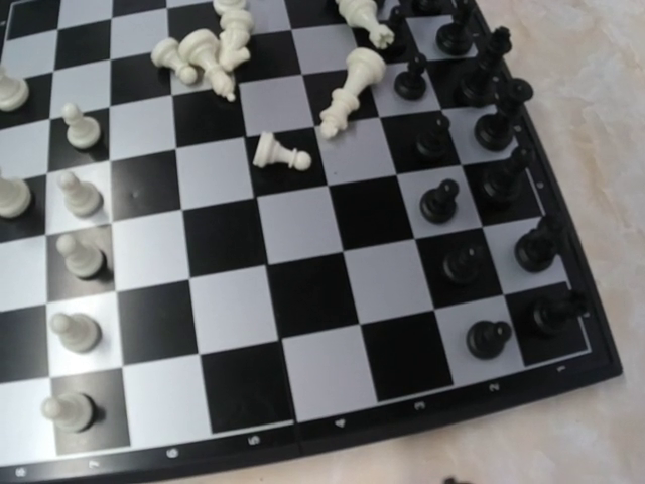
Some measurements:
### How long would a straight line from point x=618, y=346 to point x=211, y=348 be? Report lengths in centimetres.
About 18.6 centimetres

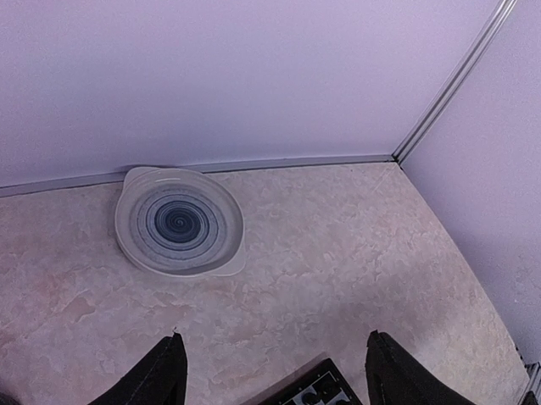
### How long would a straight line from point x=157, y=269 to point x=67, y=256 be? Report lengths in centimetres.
About 12.7 centimetres

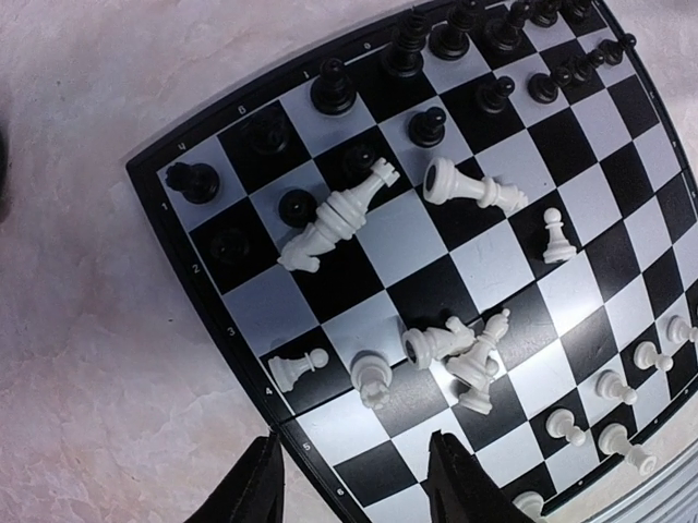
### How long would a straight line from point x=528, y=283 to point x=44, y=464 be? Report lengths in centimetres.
About 32.1 centimetres

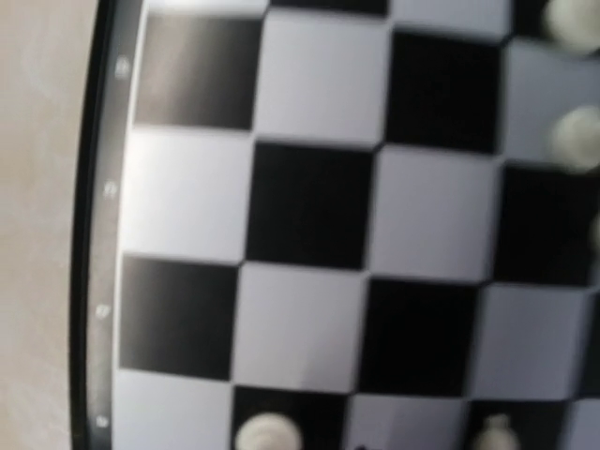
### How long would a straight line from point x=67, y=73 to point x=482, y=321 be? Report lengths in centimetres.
About 13.8 centimetres

